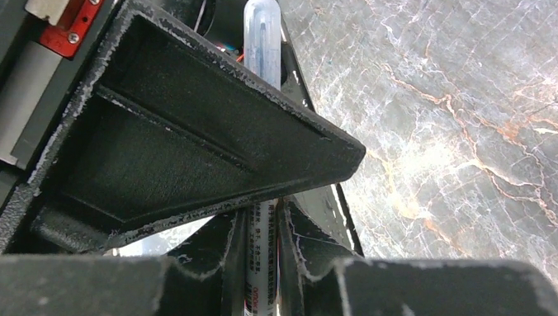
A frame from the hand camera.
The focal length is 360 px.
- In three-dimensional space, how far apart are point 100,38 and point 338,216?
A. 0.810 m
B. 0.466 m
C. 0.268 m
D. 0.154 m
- C
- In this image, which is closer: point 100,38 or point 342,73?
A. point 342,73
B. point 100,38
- B
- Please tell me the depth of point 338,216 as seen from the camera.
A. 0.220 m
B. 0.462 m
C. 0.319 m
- C
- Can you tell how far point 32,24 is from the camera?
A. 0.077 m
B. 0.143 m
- A
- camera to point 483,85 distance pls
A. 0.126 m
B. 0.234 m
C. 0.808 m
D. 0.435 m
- B
